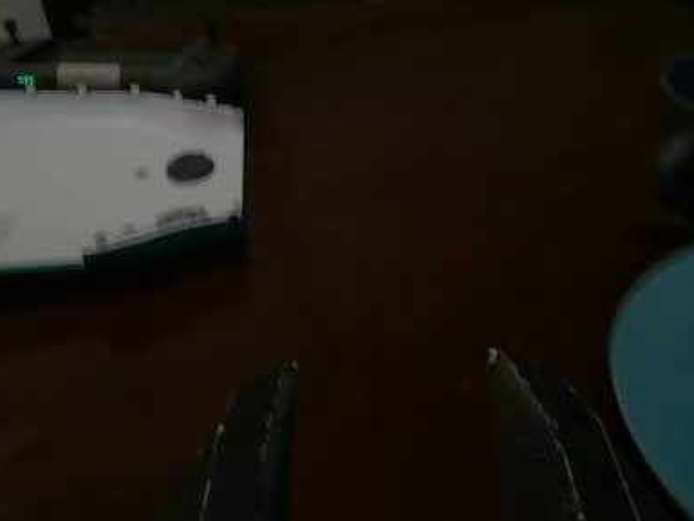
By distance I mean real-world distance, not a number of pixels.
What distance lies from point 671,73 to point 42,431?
334 millimetres

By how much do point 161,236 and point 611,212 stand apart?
0.737 feet

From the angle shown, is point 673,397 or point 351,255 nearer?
point 673,397

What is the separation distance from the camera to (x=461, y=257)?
0.359m

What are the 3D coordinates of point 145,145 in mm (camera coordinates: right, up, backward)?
(-119, 68, -442)

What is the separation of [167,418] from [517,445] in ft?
0.703

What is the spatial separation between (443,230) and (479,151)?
8.6cm

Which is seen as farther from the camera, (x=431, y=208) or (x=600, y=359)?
(x=431, y=208)

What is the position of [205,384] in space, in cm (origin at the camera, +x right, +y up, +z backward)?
(-5.7, -5.0, -29.9)

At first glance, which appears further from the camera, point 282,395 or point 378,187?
point 378,187

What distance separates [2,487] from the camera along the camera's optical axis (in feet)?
0.858

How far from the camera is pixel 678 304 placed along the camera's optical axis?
30.1 cm

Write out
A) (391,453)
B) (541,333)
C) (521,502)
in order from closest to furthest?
(521,502) < (391,453) < (541,333)

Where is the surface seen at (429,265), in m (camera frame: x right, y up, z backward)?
(0.040, -0.002, -0.357)

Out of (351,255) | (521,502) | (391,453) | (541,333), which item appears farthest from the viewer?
(351,255)

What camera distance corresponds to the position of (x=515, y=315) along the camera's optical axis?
32.3 centimetres

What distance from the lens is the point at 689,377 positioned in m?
0.278

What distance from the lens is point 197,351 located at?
0.315m

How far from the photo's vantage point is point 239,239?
382 millimetres

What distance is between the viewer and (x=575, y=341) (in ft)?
1.009

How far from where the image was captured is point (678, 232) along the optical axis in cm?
36.7

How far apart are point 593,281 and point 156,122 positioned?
0.883 feet

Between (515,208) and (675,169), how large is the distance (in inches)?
3.16
